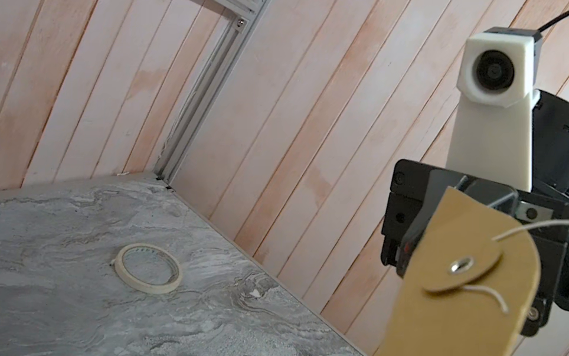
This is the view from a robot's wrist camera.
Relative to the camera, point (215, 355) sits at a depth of 57.3 centimeters.
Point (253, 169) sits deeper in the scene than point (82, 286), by 30.1 centimeters.
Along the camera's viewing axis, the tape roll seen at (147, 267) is 65.1 centimeters out.
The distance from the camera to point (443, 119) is 71.4 centimeters.
